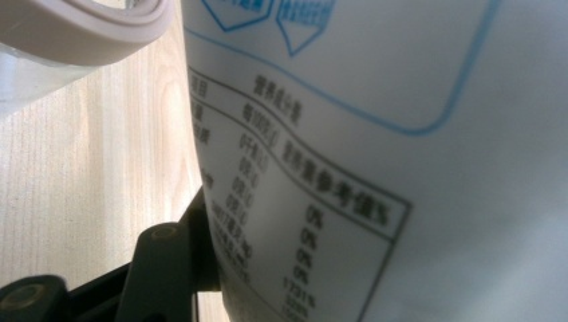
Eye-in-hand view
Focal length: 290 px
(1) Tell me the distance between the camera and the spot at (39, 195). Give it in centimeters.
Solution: 12.2cm
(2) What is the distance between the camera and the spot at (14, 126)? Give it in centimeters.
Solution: 12.1cm
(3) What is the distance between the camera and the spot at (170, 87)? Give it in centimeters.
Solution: 22.7cm
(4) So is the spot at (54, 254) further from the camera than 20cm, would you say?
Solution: no
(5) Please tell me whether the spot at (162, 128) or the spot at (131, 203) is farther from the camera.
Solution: the spot at (162, 128)
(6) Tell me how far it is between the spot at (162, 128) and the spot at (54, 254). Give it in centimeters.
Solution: 10.5cm
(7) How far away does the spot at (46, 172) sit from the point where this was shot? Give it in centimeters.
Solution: 12.7cm
